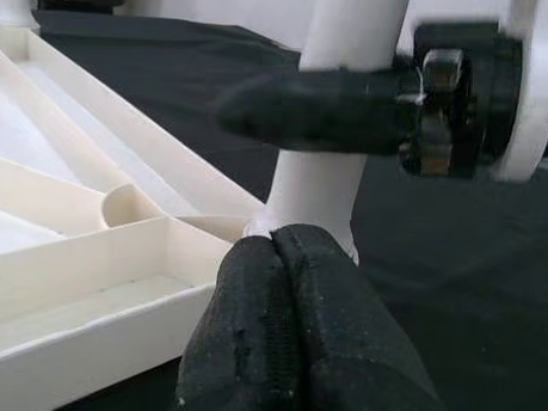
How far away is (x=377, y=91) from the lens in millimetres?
167

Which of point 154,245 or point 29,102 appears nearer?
point 154,245

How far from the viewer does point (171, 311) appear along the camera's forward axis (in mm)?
163

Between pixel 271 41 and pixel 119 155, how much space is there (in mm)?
610

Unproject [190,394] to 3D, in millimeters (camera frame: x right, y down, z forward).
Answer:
(-11, 24, 62)

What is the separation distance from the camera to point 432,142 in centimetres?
16.9

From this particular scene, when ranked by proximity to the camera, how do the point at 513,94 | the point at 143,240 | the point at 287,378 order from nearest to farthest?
the point at 287,378 < the point at 513,94 < the point at 143,240

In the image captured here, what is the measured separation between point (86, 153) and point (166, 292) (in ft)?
0.38

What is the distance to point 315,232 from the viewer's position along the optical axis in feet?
0.29

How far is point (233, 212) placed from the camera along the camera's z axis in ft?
0.81

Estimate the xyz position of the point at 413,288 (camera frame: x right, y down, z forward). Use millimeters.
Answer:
(77, 46, 272)

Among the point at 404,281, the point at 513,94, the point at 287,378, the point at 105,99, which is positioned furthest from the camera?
the point at 105,99

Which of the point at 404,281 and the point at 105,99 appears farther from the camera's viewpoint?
the point at 105,99

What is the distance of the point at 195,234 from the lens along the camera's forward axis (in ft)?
0.69

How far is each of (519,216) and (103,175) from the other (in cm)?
32.3

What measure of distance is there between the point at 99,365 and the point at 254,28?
2.737 ft

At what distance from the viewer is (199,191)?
26.8cm

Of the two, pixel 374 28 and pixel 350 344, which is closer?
pixel 350 344

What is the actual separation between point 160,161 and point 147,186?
23 mm

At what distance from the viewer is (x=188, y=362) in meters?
0.07

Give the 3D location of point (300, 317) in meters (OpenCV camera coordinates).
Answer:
(0.004, 0.016, 0.069)

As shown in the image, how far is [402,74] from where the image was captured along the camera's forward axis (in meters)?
0.17
